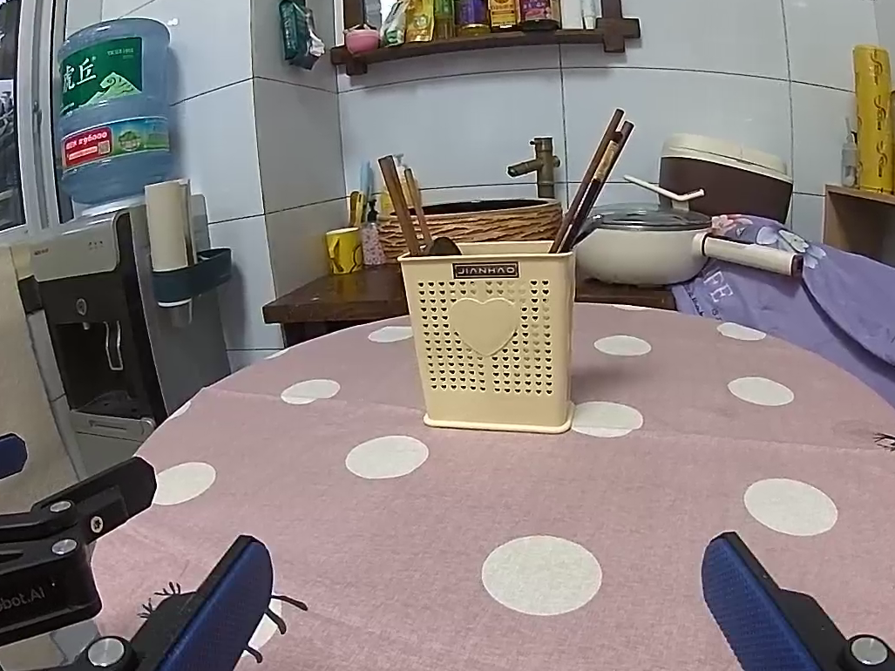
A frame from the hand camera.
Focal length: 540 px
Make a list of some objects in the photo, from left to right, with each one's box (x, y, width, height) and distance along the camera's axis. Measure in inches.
1. black water dispenser: [32, 204, 198, 269], 35.1 in
2. blue water bottle: [57, 18, 117, 198], 30.6 in
3. yellow cup: [324, 227, 40, 47], 49.0 in
4. wicker basket: [377, 200, 184, 60], 37.8 in
5. cream plastic basket: [400, 241, 175, 192], 17.1 in
6. white cooking pot: [575, 200, 157, 87], 33.9 in

